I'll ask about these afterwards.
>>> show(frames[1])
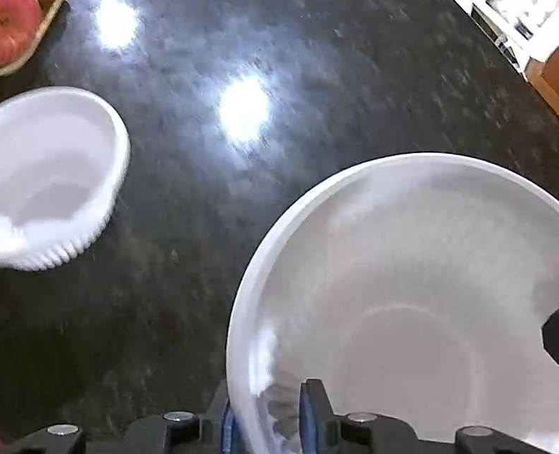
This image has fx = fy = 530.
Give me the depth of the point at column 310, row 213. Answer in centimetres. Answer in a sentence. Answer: The point at column 310, row 213 has a depth from the camera of 15.0 cm.
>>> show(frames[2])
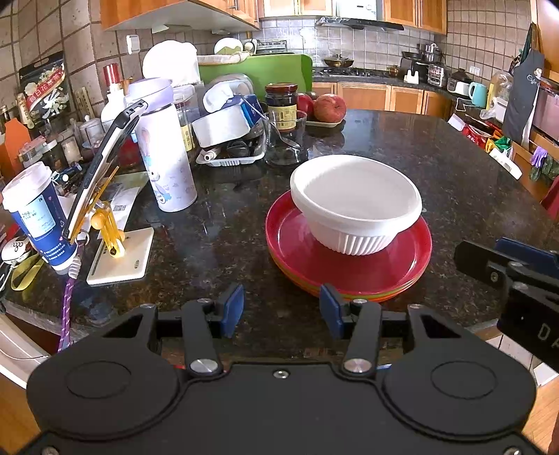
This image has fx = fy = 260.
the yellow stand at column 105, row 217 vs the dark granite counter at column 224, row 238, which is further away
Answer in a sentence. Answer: Comparing the dark granite counter at column 224, row 238 and the yellow stand at column 105, row 217, the more distant object is the dark granite counter.
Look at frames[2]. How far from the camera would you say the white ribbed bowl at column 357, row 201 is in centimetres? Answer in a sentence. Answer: Looking through the camera, the white ribbed bowl at column 357, row 201 is about 26.9 cm away.
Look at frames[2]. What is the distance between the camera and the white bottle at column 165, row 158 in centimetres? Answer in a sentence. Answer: Relative to the camera, the white bottle at column 165, row 158 sits at a depth of 31.5 cm.
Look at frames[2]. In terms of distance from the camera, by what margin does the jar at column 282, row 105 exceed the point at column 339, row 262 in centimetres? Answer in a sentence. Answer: The range offset of the jar at column 282, row 105 beyond the point at column 339, row 262 is 20.1 cm.
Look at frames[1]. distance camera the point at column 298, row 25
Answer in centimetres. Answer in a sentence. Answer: Measured from the camera, the point at column 298, row 25 is 44.6 cm away.
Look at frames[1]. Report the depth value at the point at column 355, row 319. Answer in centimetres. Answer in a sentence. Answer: From the lens, the point at column 355, row 319 is about 17.0 cm away.
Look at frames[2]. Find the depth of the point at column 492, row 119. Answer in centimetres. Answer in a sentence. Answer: Measured from the camera, the point at column 492, row 119 is 141.2 cm away.
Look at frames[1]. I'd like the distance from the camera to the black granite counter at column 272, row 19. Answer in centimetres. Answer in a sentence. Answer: The camera is separated from the black granite counter at column 272, row 19 by 44.8 cm.
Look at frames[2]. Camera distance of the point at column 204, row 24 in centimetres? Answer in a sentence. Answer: The picture puts the point at column 204, row 24 at a depth of 115.3 cm.
